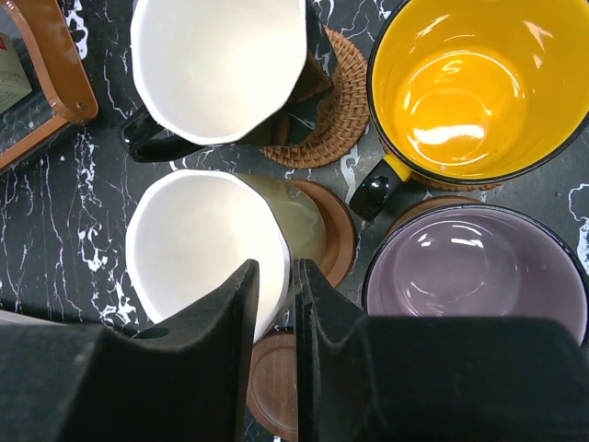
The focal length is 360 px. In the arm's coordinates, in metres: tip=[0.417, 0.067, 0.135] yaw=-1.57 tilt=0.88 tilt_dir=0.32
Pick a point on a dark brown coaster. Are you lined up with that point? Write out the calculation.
Dark brown coaster: pixel (340, 232)
Where the gripper would land if lowered straight down: (309, 250)
Error right in the picture ~ 0.004 m
Error up in the picture ~ 0.005 m
Picture right, in the arm's axes = (cos(yaw), sin(yaw)) = (cos(-1.57), sin(-1.57)) = (0.001, -1.000)
Picture up, in the arm's axes = (-sin(yaw), cos(yaw)) = (1.000, 0.001)
Move = error right * picture right + error up * picture up = 0.004 * (0.001, -1.000) + 0.005 * (1.000, 0.001) = (0.005, -0.004) m
Goal = tip + move = (0.417, 0.067) + (0.005, -0.004) = (0.422, 0.063) m
Distance to move = sqrt(0.005**2 + (-0.004)**2) = 0.006 m
Lined up (within 0.02 m)? 0.006 < 0.02, so yes
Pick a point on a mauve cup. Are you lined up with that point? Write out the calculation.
Mauve cup: pixel (463, 260)
Where the gripper would land if lowered straight down: (309, 250)
Error right in the picture ~ 0.083 m
Error up in the picture ~ -0.010 m
Picture right, in the arm's axes = (cos(yaw), sin(yaw)) = (cos(-1.57), sin(-1.57)) = (0.001, -1.000)
Picture up, in the arm's axes = (-sin(yaw), cos(yaw)) = (1.000, 0.001)
Move = error right * picture right + error up * picture up = 0.083 * (0.001, -1.000) + (-0.010) * (1.000, 0.001) = (-0.010, -0.083) m
Goal = tip + move = (0.417, 0.067) + (-0.010, -0.083) = (0.407, -0.016) m
Distance to move = sqrt((-0.010)**2 + (-0.083)**2) = 0.084 m
Lined up (within 0.02 m)? 0.084 >= 0.02, so no
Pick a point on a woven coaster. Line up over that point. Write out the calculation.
Woven coaster: pixel (340, 128)
Where the gripper would land if lowered straight down: (309, 250)
Error right in the picture ~ 0.004 m
Error up in the picture ~ 0.077 m
Picture right, in the arm's axes = (cos(yaw), sin(yaw)) = (cos(-1.57), sin(-1.57)) = (0.001, -1.000)
Picture up, in the arm's axes = (-sin(yaw), cos(yaw)) = (1.000, 0.001)
Move = error right * picture right + error up * picture up = 0.004 * (0.001, -1.000) + 0.077 * (1.000, 0.001) = (0.077, -0.004) m
Goal = tip + move = (0.417, 0.067) + (0.077, -0.004) = (0.494, 0.063) m
Distance to move = sqrt(0.077**2 + (-0.004)**2) = 0.077 m
Lined up before the move (within 0.02 m)? 0.077 >= 0.02, so no
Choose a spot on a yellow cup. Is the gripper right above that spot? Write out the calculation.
Yellow cup: pixel (479, 89)
Where the gripper would land if lowered straight down: (309, 250)
Error right in the picture ~ 0.089 m
Error up in the picture ~ 0.094 m
Picture right, in the arm's axes = (cos(yaw), sin(yaw)) = (cos(-1.57), sin(-1.57)) = (0.001, -1.000)
Picture up, in the arm's axes = (-sin(yaw), cos(yaw)) = (1.000, 0.001)
Move = error right * picture right + error up * picture up = 0.089 * (0.001, -1.000) + 0.094 * (1.000, 0.001) = (0.094, -0.089) m
Goal = tip + move = (0.417, 0.067) + (0.094, -0.089) = (0.511, -0.022) m
Distance to move = sqrt(0.094**2 + (-0.089)**2) = 0.129 m
Lined up (within 0.02 m)? 0.129 >= 0.02, so no
